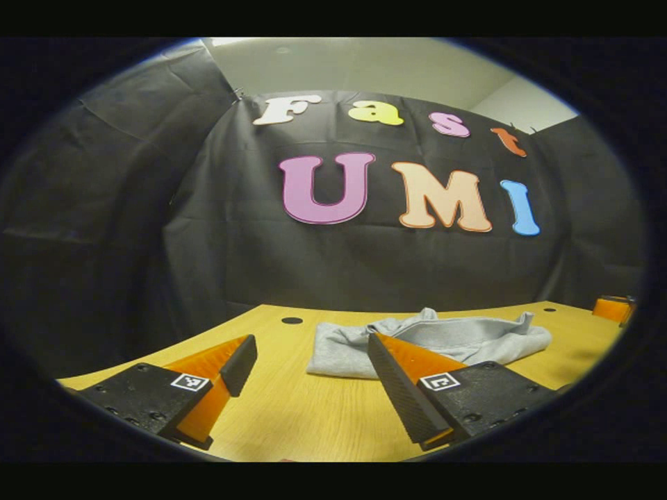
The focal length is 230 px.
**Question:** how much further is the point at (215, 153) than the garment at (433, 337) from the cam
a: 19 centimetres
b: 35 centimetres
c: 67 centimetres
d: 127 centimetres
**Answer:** b

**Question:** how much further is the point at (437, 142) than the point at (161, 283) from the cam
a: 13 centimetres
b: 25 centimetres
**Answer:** a

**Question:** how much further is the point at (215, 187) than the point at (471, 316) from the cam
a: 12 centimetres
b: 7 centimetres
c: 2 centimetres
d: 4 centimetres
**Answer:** a

